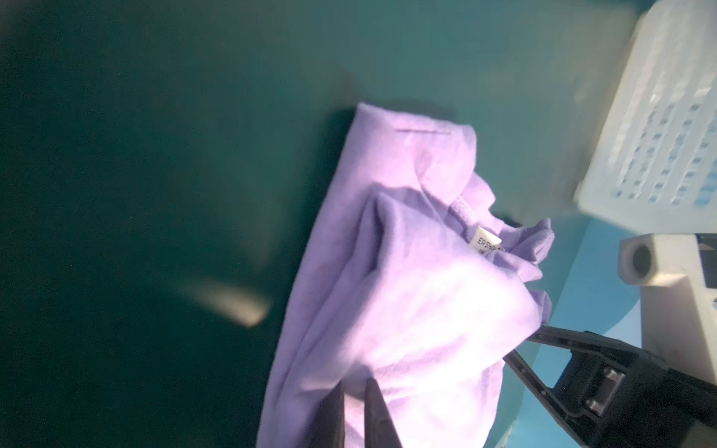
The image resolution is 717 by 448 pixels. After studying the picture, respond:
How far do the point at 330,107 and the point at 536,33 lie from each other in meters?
0.131

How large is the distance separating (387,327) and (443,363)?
4.3 centimetres

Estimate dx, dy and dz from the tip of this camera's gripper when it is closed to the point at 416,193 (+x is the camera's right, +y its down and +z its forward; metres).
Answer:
(0.024, -0.067, 0.000)

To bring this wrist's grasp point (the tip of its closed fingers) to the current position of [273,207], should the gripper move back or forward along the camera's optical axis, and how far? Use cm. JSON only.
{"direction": "back", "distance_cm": 2.7}

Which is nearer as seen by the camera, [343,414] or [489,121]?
[343,414]

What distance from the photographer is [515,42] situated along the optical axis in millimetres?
117

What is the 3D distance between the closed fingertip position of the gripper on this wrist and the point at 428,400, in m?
0.053

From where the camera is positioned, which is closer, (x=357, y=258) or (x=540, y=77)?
(x=357, y=258)

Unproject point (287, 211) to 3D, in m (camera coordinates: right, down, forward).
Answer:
(-0.019, -0.007, 0.070)

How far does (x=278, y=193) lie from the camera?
0.066 metres

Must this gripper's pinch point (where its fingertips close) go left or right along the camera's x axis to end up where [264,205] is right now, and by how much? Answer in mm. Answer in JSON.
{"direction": "left", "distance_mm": 23}

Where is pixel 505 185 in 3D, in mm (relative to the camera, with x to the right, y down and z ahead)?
(94, -32, 156)

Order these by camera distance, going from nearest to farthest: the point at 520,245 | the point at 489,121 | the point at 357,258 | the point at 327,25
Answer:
the point at 327,25 < the point at 357,258 < the point at 489,121 < the point at 520,245

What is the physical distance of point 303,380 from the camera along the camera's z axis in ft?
0.257

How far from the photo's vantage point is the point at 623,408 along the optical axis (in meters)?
0.142

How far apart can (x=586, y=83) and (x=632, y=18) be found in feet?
0.333

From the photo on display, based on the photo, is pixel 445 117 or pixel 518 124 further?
pixel 518 124

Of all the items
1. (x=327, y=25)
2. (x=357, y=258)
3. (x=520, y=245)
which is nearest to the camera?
(x=327, y=25)

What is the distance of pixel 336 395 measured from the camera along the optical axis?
8.2 cm

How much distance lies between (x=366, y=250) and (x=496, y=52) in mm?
103

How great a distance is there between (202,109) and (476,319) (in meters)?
0.125

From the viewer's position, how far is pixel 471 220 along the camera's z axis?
13.2 cm

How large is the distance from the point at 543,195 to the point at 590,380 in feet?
0.436

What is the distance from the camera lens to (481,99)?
0.113 meters

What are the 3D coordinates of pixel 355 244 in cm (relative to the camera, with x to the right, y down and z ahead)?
(0.0, 0.2, 8.4)

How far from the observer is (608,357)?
153mm

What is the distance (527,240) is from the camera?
0.557ft
